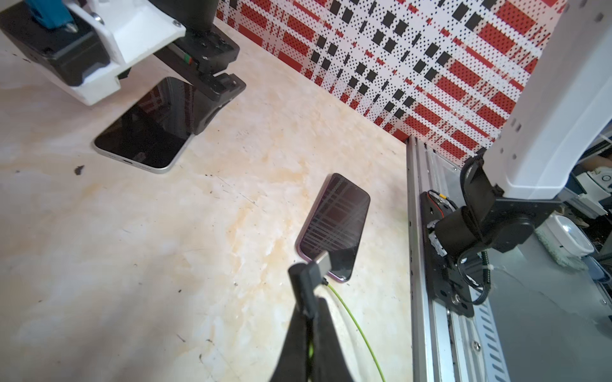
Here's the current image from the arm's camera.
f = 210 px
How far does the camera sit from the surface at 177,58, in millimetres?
Seen from the camera, the surface at 177,58 lies at a depth of 190 millimetres.

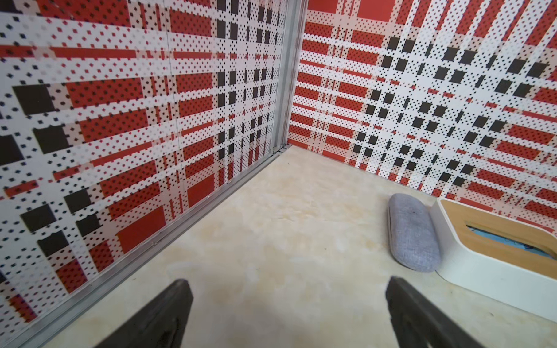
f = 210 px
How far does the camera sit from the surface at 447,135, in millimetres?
Seen from the camera, the surface at 447,135 lies at a depth of 458 millimetres.

